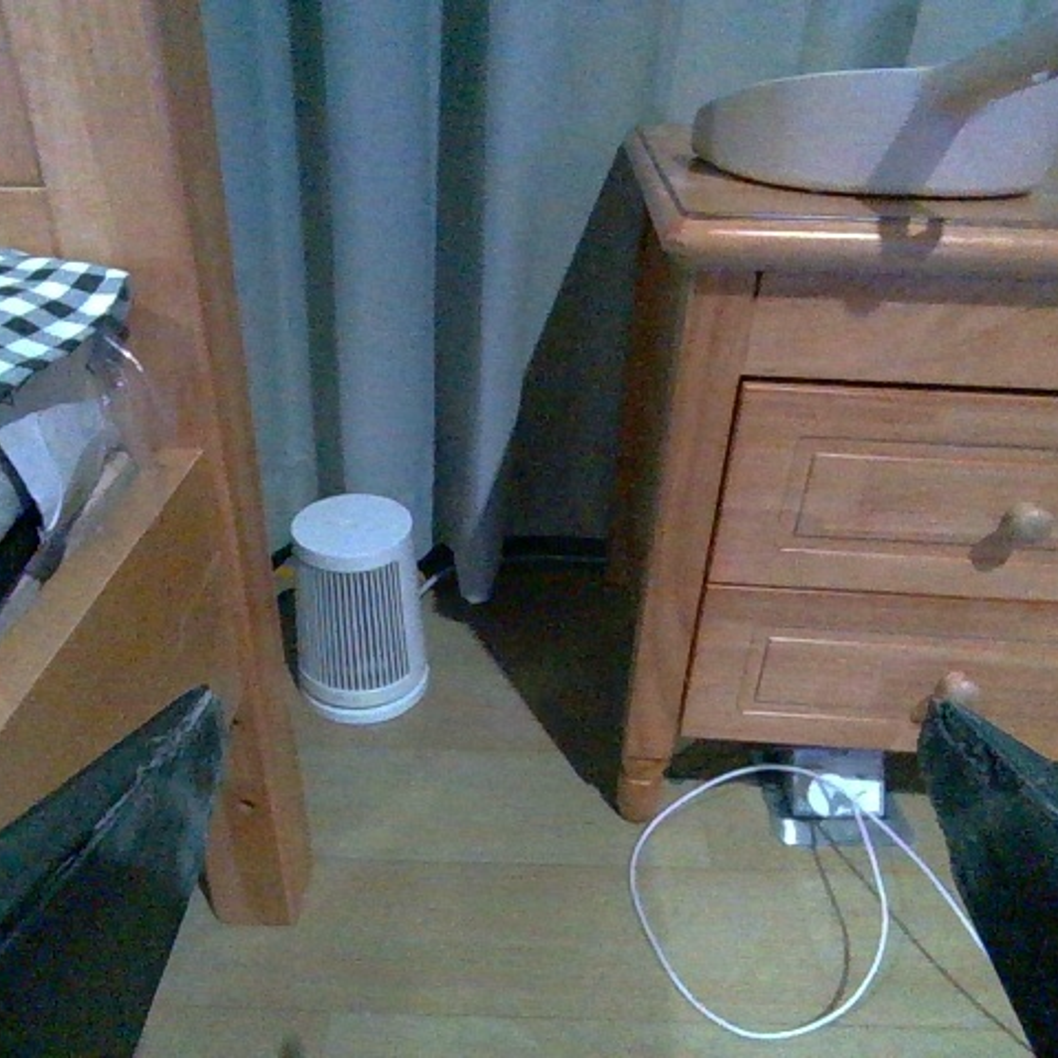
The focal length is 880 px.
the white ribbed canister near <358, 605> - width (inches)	4.7
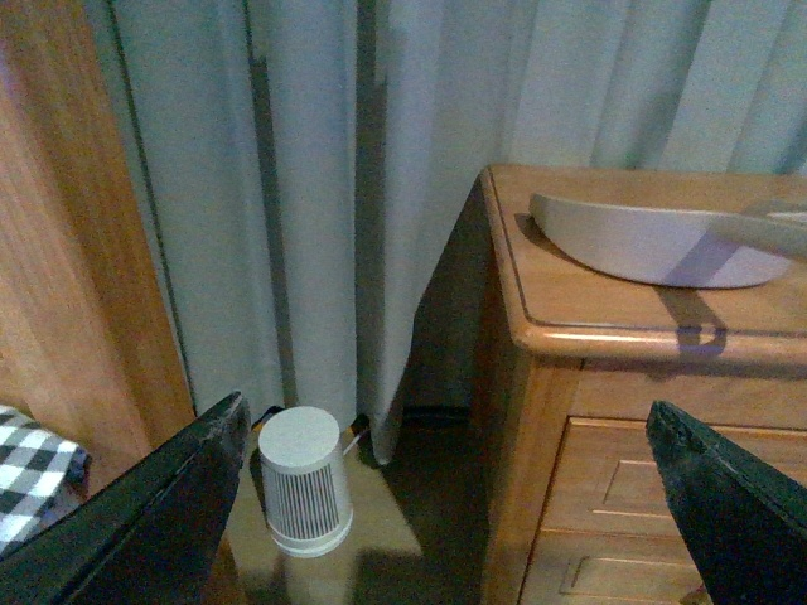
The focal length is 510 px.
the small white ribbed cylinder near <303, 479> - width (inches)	5.2
